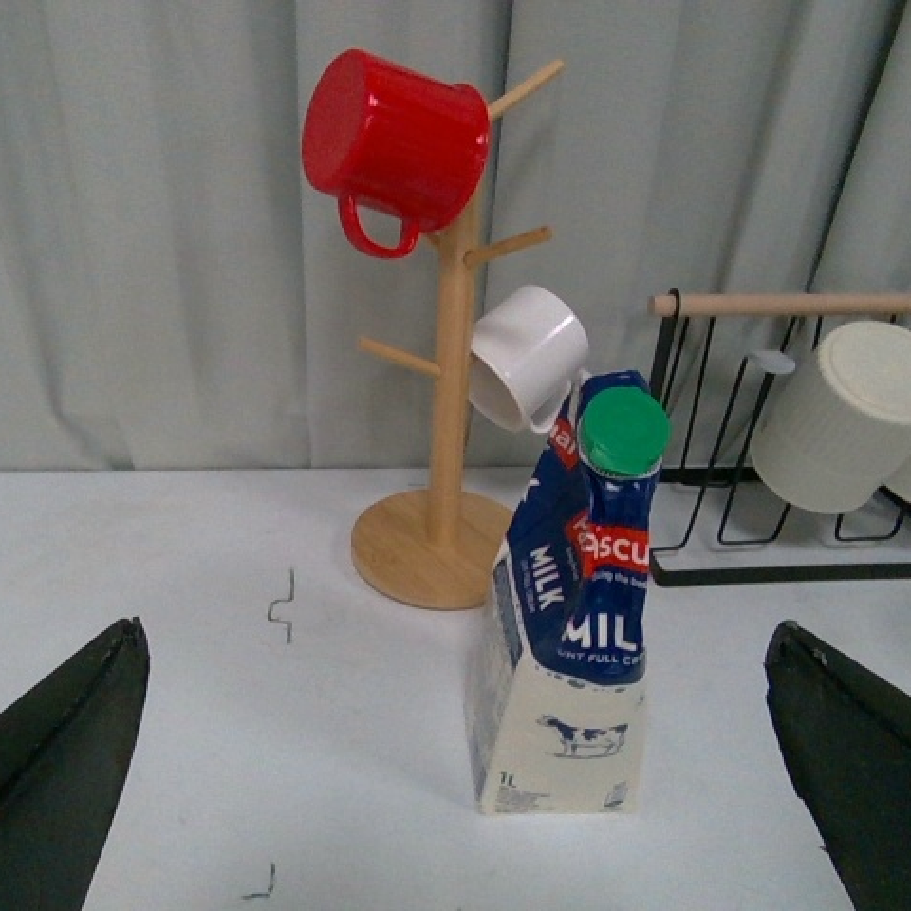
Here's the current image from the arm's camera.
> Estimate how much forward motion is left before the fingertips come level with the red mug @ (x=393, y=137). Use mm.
Still 286 millimeters.
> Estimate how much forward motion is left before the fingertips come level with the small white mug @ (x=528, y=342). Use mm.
Still 346 millimeters.
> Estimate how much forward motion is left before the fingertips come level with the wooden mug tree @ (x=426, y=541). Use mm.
Still 345 millimeters.
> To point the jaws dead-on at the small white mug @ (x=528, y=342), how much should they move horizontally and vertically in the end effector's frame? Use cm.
The in-plane displacement from the gripper axis to the small white mug @ (x=528, y=342) amounts to 8.3 centimeters right and 9.0 centimeters down.
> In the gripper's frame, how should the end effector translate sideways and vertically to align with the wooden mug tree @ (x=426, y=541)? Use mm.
To center the wooden mug tree @ (x=426, y=541) on the tool axis, the gripper moves 28 millimeters right and 233 millimeters down.
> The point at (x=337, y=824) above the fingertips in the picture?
No.
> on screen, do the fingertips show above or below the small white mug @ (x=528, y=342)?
The fingertips appear below the small white mug @ (x=528, y=342) in the photo.
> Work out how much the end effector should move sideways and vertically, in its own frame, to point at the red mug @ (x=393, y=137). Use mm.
The sideways and vertical offset from the gripper's axis to the red mug @ (x=393, y=137) is 1 millimeter right and 28 millimeters up.
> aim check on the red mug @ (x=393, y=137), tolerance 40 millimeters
yes
